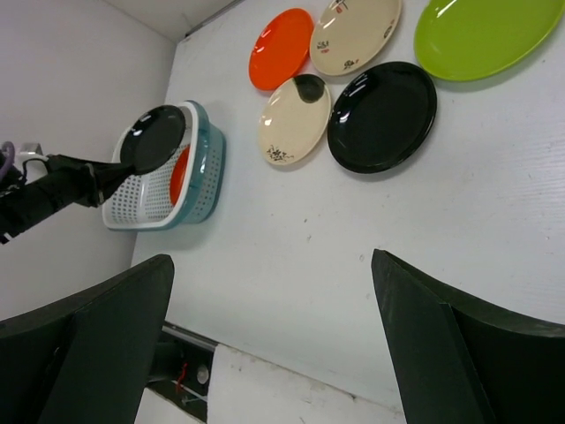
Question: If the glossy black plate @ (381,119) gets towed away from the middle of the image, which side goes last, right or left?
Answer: left

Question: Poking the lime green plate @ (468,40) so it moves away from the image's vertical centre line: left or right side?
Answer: left

